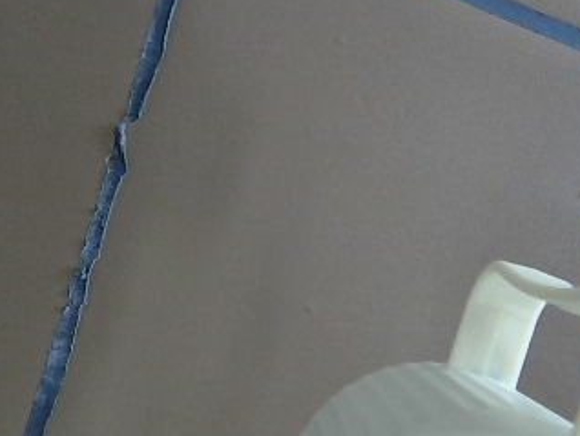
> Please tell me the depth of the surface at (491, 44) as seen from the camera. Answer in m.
0.409
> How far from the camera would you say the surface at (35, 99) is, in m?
0.344
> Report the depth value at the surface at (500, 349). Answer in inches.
8.9
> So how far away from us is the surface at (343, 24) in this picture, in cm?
38.2
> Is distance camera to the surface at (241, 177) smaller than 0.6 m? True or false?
True
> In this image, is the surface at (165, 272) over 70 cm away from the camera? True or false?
False
